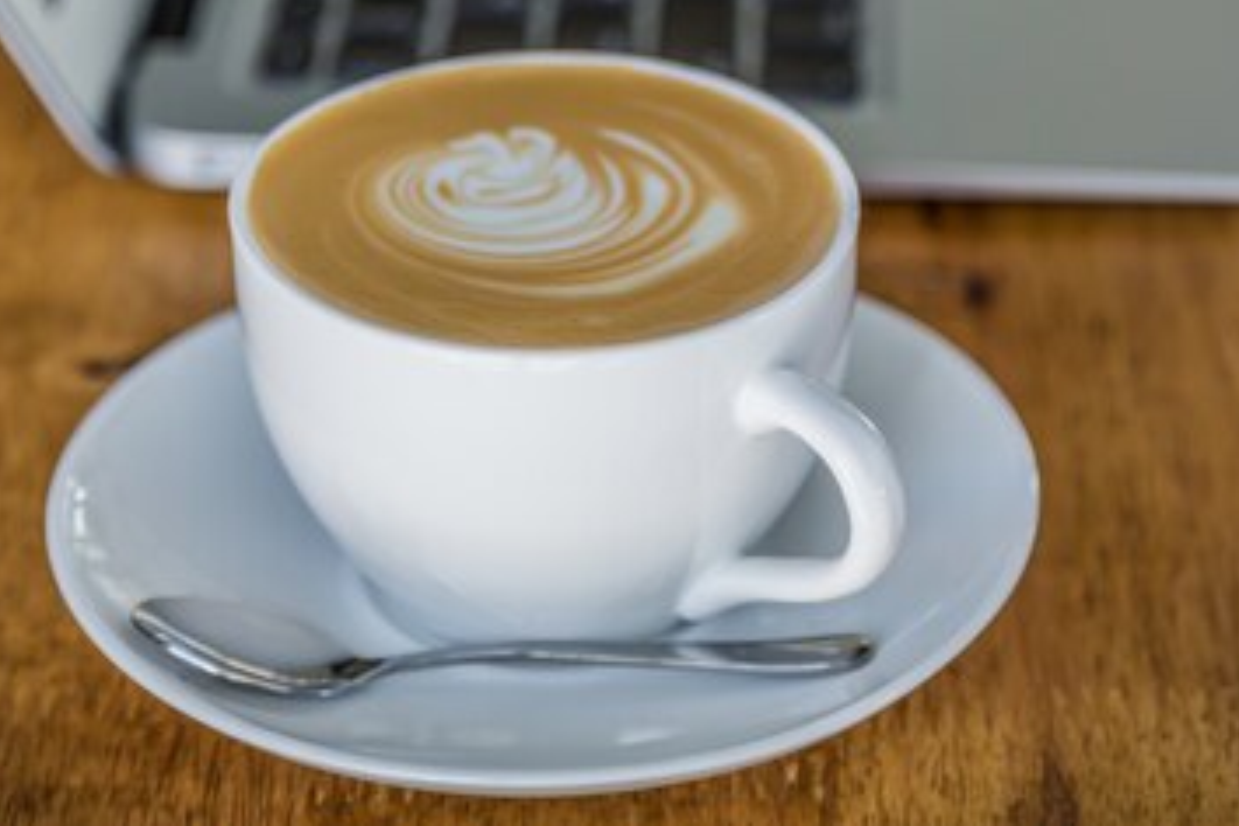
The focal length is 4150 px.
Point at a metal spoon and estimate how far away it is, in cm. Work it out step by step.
Location: (334, 670)
Opposite edges: (131, 621), (866, 656)
Span in the image = √((866 - 131)² + (656 - 621)²) = 736 px
True span ≈ 11.3 cm
Distance from the camera = focal length × true span / span in the image = 4150 × 11.3 / 736 = 63.7 cm
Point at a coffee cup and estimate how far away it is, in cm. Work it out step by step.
Location: (558, 341)
Opposite edges: (236, 187), (901, 509)
Span in the image = √((901 - 236)² + (509 - 187)²) = 739 px
True span ≈ 11.3 cm
Distance from the camera = focal length × true span / span in the image = 4150 × 11.3 / 739 = 63.5 cm
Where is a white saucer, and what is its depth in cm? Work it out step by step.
Location: (509, 722)
Opposite edges: (54, 575), (1013, 582)
Span in the image = √((1013 - 54)² + (582 - 575)²) = 959 px
True span ≈ 15.1 cm
Distance from the camera = focal length × true span / span in the image = 4150 × 15.1 / 959 = 65.3 cm
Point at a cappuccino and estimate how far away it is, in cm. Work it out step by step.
Location: (544, 201)
Opposite edges: (250, 201), (838, 201)
Span in the image = 838 - 250 = 588 px
True span ≈ 9.2 cm
Distance from the camera = focal length × true span / span in the image = 4150 × 9.2 / 588 = 64.9 cm
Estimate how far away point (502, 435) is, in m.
0.61
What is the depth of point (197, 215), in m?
0.79
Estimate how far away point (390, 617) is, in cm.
65.6
